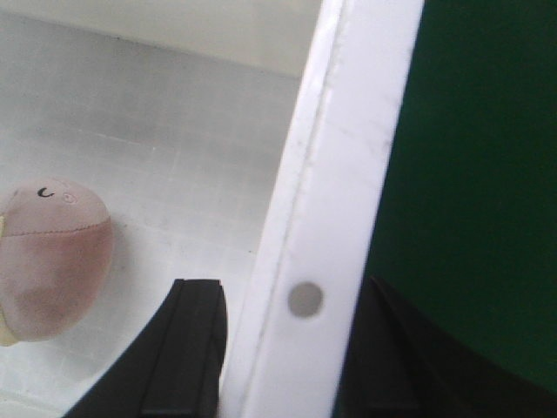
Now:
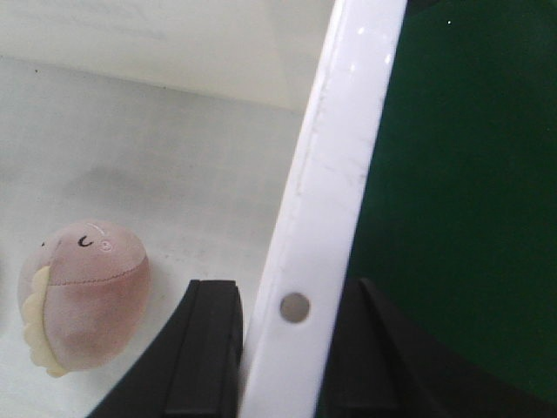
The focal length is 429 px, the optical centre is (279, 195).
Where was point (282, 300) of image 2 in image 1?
[291, 290]
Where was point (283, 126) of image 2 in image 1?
[246, 87]
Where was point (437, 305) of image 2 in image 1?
[400, 272]
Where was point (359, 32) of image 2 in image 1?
out of view
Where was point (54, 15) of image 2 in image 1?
out of view
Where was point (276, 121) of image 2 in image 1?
[238, 81]
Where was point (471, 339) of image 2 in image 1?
[432, 304]
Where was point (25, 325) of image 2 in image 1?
out of view
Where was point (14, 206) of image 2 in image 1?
out of view
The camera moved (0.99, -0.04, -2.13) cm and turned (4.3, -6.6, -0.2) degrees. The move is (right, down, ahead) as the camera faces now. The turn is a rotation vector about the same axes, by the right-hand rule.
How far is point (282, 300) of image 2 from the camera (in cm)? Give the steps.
Match in image 1: (291, 290)
Lens distortion: small
With the camera's turn undone = (291, 290) rotated by (-4.3, 6.6, 0.2) degrees = (341, 326)
Disparity in x = 341 − 282 = 59 px
Pixels from centre = 341 − 279 = 62 px
Depth = (focal length × move right − pixels from centre × move ahead) / disparity = (429 × 0.99 − 62 × (-2.13)) / 59 = (424.71 − (-132.06)) / 59 = 556.77 / 59 = 9.4 cm
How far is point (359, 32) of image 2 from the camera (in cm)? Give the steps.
Match in image 1: out of view, so can't triangulate
Estimated depth ≈ 10.9 cm
